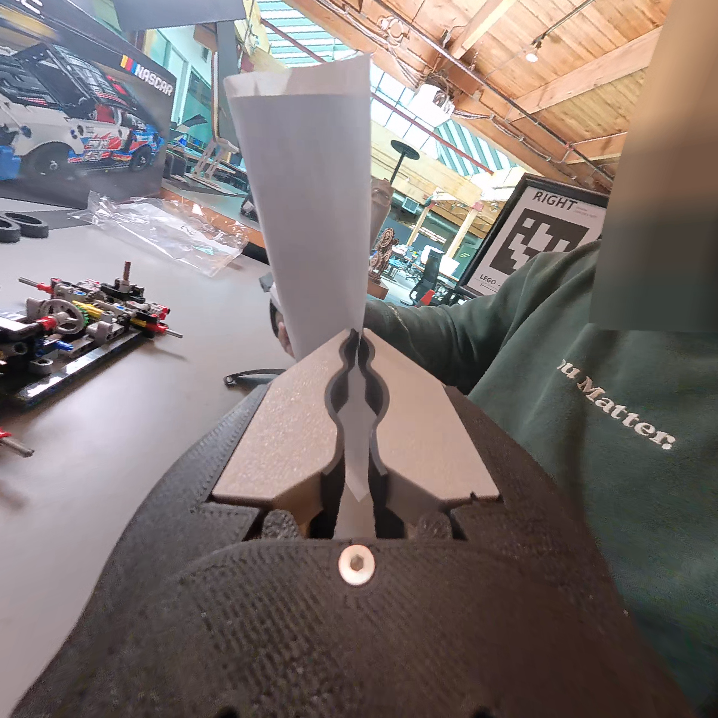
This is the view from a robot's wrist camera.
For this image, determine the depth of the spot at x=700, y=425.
About 0.202 m.
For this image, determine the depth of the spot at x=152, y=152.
About 0.572 m.
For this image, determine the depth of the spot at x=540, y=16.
About 3.050 m.
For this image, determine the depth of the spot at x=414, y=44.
About 4.016 m.
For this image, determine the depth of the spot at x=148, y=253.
About 0.478 m.
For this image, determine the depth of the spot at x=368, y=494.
About 0.246 m.
